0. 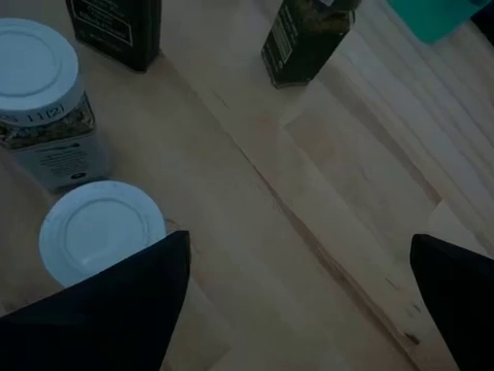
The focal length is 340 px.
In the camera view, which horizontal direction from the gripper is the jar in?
Left.
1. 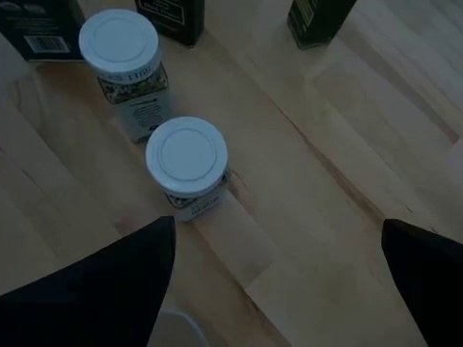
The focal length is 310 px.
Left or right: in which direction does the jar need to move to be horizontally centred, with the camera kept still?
Right.
